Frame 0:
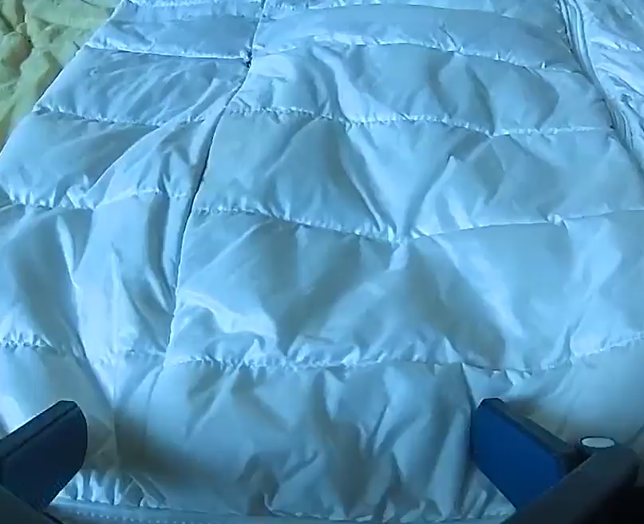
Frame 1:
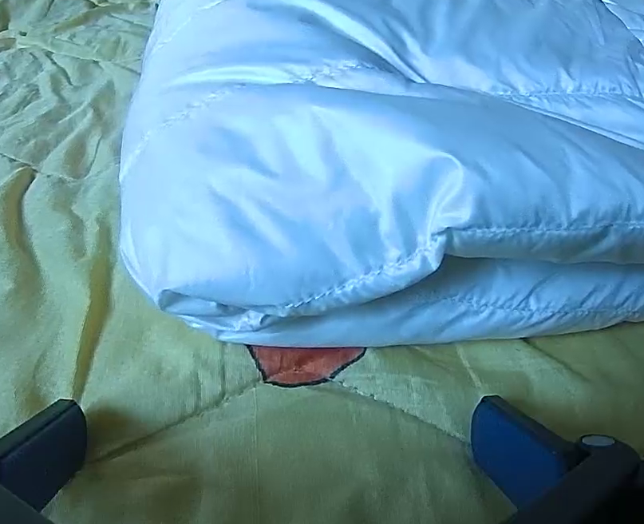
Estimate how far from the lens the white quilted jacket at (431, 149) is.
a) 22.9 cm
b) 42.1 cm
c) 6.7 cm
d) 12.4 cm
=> d
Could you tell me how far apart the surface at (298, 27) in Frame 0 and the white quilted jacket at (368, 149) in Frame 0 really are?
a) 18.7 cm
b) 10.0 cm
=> b
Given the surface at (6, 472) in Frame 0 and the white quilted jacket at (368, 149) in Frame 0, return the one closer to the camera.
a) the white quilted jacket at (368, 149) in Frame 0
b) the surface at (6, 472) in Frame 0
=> b
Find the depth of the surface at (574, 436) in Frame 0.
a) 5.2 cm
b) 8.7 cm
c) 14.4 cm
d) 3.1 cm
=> c
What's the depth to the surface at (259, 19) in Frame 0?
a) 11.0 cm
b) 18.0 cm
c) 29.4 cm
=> c
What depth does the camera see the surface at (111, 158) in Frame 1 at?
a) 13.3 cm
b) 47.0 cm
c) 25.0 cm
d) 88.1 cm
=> c
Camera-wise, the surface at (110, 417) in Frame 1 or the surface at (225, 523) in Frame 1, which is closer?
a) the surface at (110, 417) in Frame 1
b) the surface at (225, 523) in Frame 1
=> b
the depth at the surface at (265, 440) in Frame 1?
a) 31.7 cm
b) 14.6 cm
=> b
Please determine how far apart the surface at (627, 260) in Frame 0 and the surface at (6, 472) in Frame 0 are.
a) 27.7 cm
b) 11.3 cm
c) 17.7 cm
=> c
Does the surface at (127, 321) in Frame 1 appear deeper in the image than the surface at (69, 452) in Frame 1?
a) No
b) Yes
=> b
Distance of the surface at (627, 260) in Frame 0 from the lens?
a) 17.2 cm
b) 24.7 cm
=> a
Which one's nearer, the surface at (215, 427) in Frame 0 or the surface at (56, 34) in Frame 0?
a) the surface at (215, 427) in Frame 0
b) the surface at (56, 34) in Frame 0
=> a
